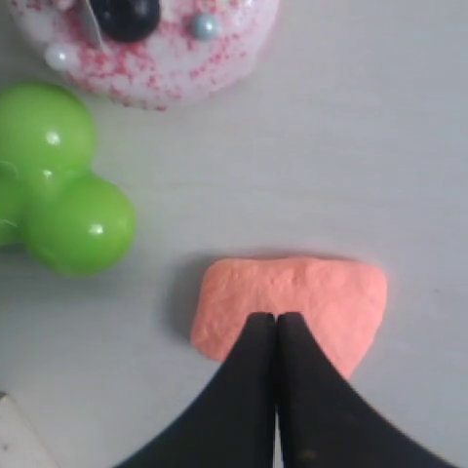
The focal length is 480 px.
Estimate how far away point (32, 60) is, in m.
0.153
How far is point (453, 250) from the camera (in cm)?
15.3
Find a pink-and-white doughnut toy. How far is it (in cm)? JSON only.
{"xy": [147, 44], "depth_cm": 10.9}
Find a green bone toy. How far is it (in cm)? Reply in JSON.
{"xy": [44, 186], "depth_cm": 13.3}
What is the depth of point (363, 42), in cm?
14.2
